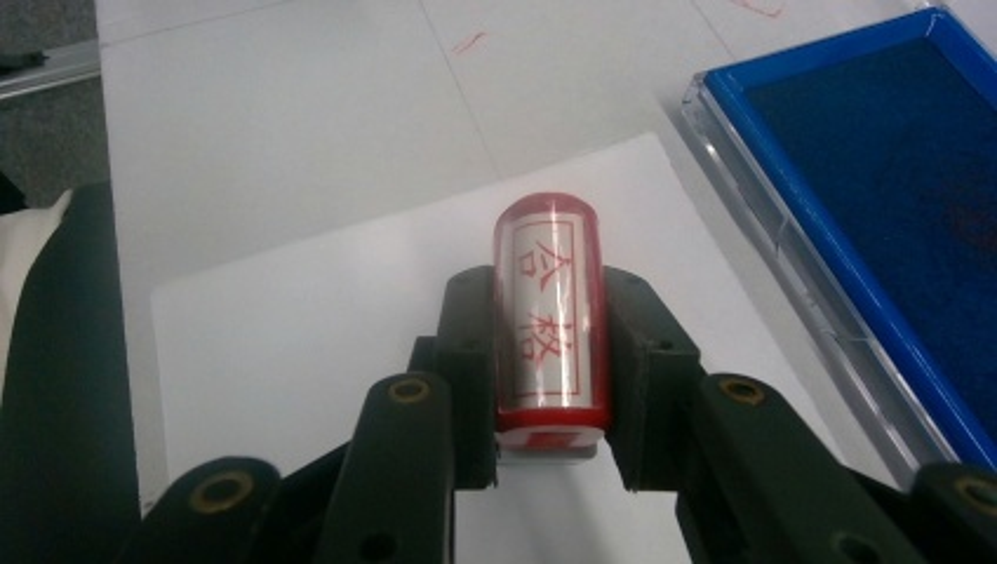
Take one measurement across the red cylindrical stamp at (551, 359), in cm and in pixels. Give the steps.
True size ≈ 4.6 cm
Edge pixels: (549, 193), (553, 449)
Size in the image = √((553 - 549)² + (449 - 193)²) = 256 px
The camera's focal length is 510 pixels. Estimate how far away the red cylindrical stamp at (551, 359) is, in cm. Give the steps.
Distance = focal length × true size / size in the image = 510 × 4.6 / 256 = 9.2 cm
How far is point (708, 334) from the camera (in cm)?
13.1
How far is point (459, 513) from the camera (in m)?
0.114
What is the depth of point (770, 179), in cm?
13.6
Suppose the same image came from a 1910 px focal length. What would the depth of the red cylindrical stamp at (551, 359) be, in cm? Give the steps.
Distance = focal length × true size / size in the image = 1910 × 4.6 / 256 = 34.3 cm
